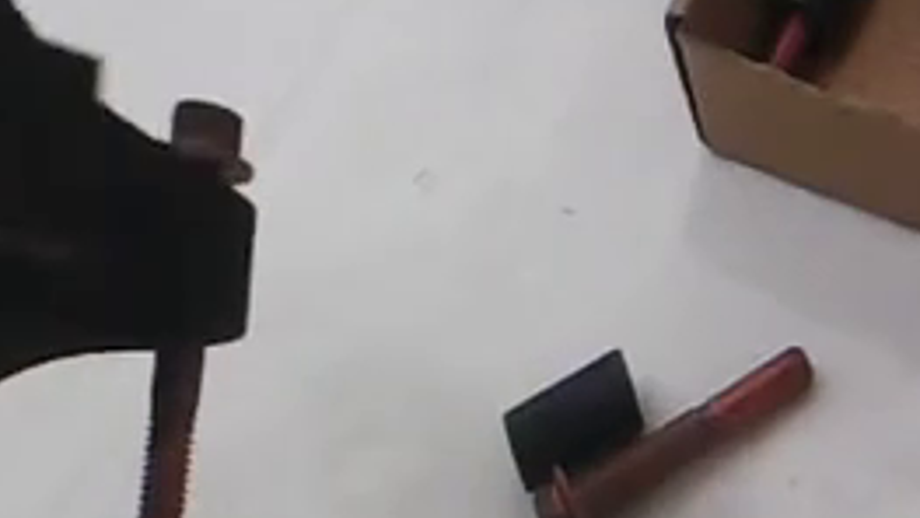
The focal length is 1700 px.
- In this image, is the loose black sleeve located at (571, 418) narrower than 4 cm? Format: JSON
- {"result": true}
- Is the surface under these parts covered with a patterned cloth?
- No, it's plain white.
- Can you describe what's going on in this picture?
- A dark shape at the left overlaps a reddish, bolt-like piece with a threaded end, above a plain white surface. Another reddish piece lies on the surface beside a black block. Part of a brown cardboard box with something red and dark inside shows in the upper right.
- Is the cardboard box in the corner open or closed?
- The cardboard box is open at the top.
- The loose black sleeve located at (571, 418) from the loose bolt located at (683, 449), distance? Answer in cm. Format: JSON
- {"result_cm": 2.5}
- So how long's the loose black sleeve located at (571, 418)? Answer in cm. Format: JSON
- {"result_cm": 3.1}
